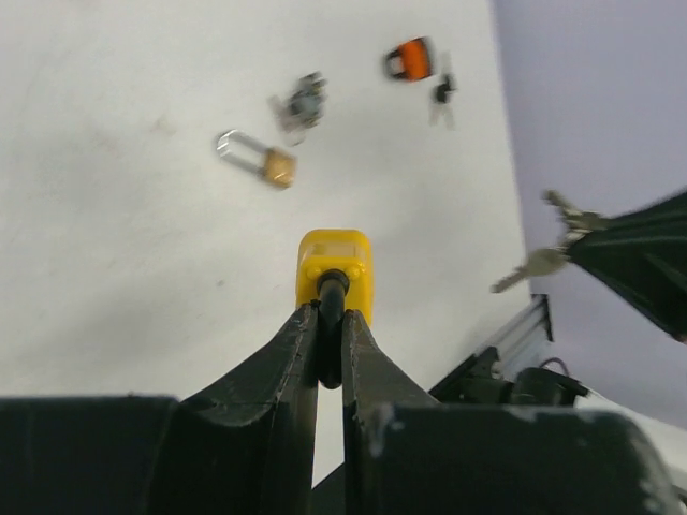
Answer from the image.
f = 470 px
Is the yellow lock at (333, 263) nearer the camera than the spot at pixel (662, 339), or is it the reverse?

The yellow lock at (333, 263).

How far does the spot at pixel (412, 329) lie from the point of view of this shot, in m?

Roughly 0.567 metres.

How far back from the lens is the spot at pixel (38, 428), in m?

Roughly 0.032 metres.

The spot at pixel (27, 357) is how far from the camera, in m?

Roughly 0.286 metres.

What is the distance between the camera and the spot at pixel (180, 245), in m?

Roughly 0.359 metres.

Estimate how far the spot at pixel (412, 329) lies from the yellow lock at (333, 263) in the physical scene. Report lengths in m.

Roughly 0.432 metres.

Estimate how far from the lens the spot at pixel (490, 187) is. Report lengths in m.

Roughly 0.712 metres.

